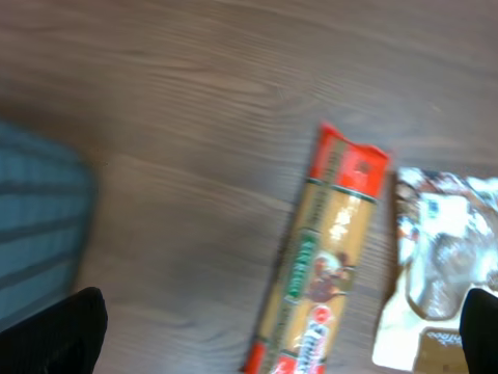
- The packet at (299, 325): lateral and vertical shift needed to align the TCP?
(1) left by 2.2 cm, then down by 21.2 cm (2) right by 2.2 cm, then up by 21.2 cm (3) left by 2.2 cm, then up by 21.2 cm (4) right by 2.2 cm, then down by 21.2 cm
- (4) right by 2.2 cm, then down by 21.2 cm
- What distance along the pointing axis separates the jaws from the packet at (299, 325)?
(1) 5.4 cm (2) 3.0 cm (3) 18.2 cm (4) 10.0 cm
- (3) 18.2 cm
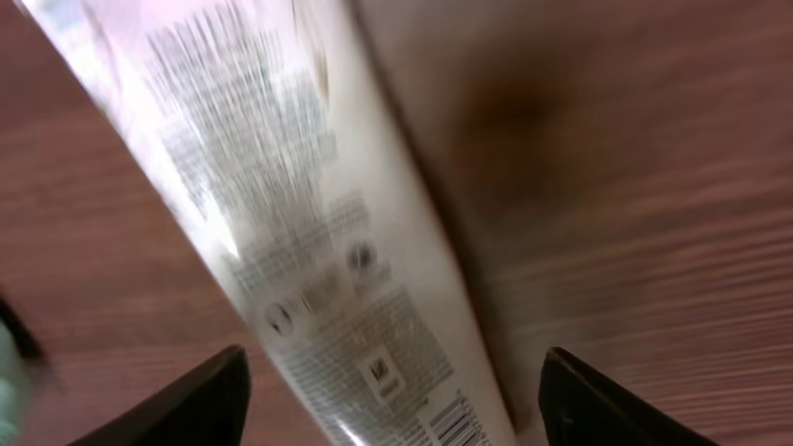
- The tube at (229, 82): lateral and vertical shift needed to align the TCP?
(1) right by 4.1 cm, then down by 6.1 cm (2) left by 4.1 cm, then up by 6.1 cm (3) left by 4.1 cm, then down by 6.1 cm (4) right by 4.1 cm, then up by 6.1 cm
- (2) left by 4.1 cm, then up by 6.1 cm
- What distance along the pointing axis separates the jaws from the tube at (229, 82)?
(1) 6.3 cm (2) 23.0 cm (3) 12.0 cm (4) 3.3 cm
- (4) 3.3 cm
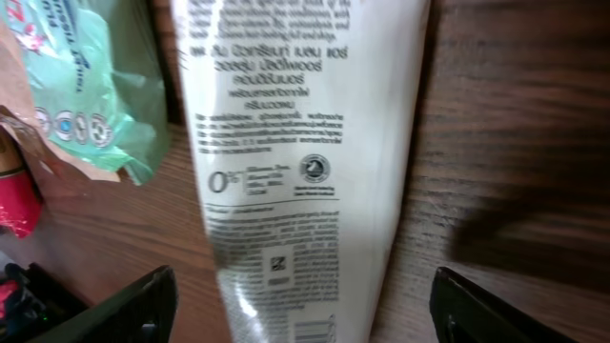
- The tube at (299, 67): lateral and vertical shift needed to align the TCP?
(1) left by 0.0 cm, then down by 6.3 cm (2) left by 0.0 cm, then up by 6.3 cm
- (2) left by 0.0 cm, then up by 6.3 cm
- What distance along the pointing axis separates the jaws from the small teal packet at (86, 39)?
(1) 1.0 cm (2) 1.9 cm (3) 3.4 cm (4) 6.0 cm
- (4) 6.0 cm
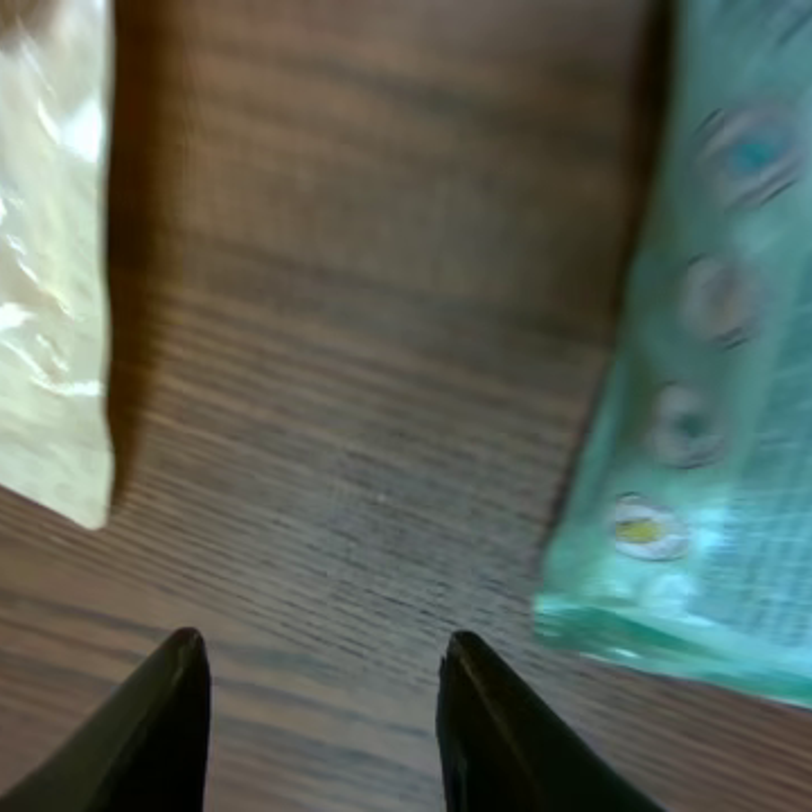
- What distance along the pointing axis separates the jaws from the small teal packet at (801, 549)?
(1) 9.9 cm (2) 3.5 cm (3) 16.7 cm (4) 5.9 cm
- (2) 3.5 cm
